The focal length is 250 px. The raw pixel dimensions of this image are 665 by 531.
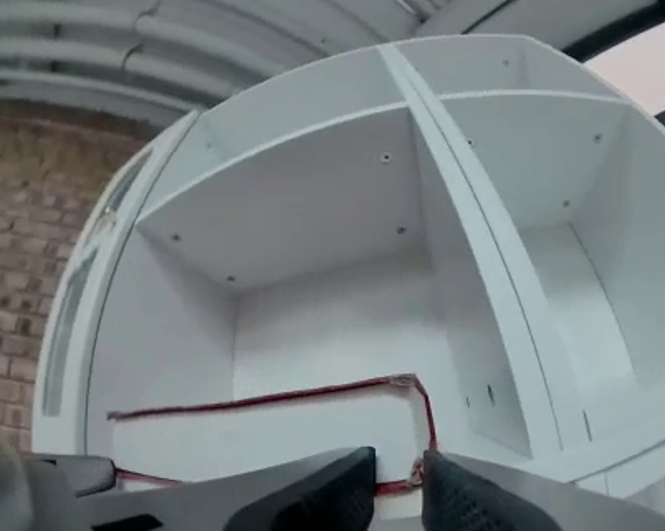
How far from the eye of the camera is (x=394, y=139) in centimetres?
27.3

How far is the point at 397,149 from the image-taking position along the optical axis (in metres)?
0.281

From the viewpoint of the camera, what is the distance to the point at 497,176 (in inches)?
11.51

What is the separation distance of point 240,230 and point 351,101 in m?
0.357

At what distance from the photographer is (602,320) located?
0.236 metres

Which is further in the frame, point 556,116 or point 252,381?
point 252,381

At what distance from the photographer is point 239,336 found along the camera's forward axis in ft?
1.568

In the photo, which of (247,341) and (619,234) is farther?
(247,341)

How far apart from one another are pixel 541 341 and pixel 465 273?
0.073m

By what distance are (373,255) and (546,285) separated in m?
0.300

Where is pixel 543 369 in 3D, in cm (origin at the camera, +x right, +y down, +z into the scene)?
(9.3, 4.4, 7.9)

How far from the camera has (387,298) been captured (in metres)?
0.397

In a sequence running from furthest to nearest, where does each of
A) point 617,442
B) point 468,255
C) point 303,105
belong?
1. point 303,105
2. point 468,255
3. point 617,442

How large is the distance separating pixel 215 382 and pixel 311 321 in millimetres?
200

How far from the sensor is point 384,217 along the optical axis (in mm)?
370

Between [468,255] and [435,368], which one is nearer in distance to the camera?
[468,255]

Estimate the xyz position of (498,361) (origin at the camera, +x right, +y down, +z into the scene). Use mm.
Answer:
(86, 48, 105)

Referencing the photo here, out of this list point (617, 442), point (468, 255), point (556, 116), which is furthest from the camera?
point (556, 116)

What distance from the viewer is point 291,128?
1.835ft

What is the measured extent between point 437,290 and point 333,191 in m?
0.213

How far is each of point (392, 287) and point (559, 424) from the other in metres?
0.343

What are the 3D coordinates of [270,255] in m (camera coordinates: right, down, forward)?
(-0.105, -0.018, 0.439)

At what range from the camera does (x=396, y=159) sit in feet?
0.958
